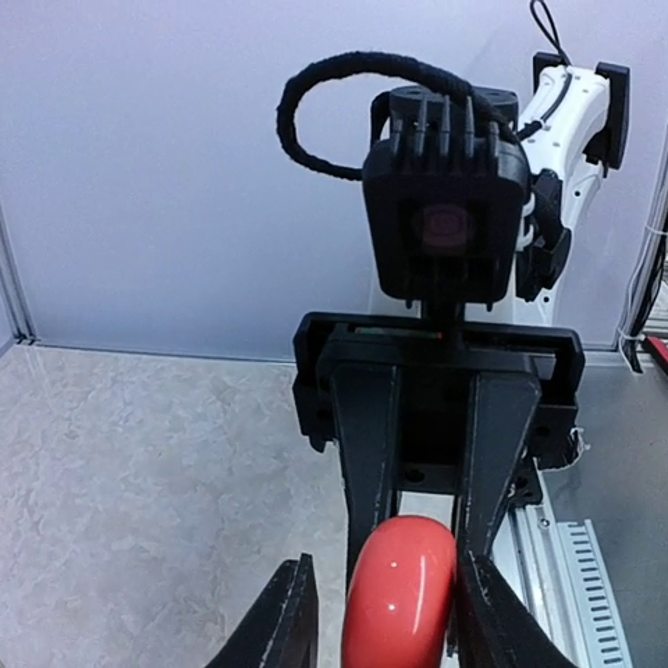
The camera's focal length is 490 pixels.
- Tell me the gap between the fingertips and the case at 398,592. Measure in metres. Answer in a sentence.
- Distance from the claw tips to the case at 398,592 is estimated at 0.012 m.
